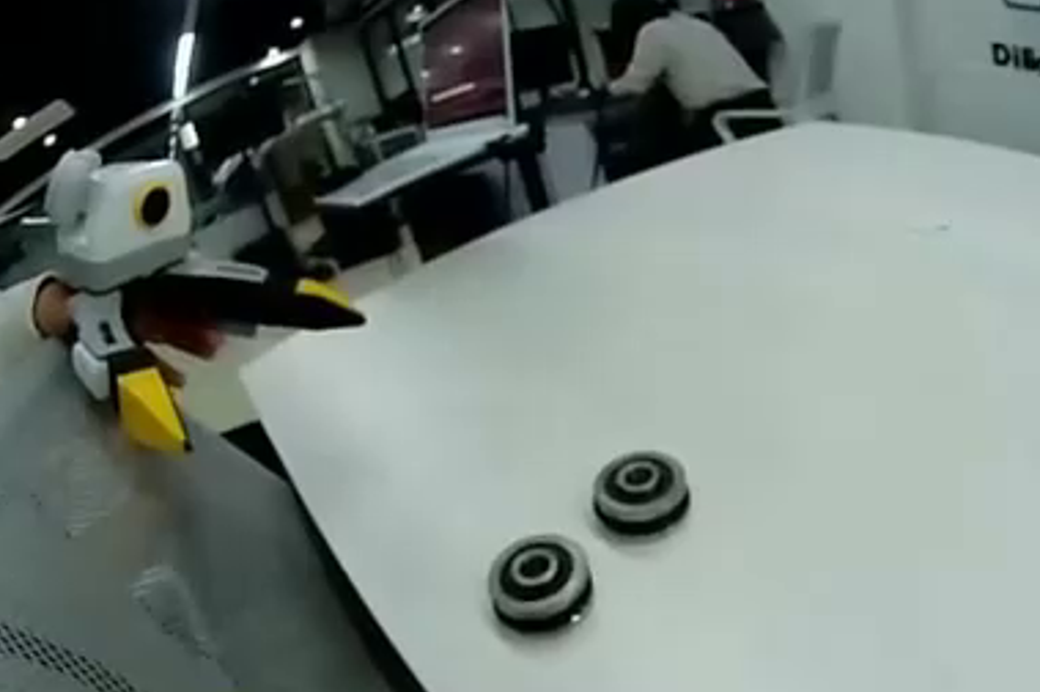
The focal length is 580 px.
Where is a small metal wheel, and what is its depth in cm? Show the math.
Position in the image: (541, 580)
Edge pixels: (489, 584), (591, 584)
Span in the image = 591 - 489 = 102 px
Physical span ≈ 4.1 cm
Depth = focal length × physical span / span in the image = 580 × 4.1 / 102 = 23.3 cm
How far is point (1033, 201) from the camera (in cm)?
52.0
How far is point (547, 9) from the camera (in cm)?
343.7
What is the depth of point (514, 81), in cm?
66.9
